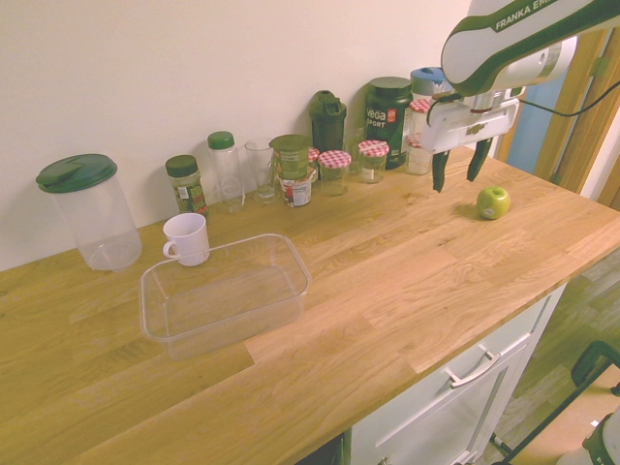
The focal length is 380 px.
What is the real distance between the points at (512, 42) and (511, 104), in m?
0.27
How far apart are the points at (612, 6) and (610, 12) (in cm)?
0.7
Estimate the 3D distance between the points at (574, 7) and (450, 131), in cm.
29.2
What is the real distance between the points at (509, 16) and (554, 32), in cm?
6.0
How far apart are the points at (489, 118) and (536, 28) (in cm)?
28.9
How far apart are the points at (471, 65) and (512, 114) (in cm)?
27.0
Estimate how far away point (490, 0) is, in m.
0.55
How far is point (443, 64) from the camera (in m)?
0.53
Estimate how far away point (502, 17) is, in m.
0.44
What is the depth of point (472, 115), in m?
0.67
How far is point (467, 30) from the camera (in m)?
0.49
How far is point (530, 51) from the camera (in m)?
0.43
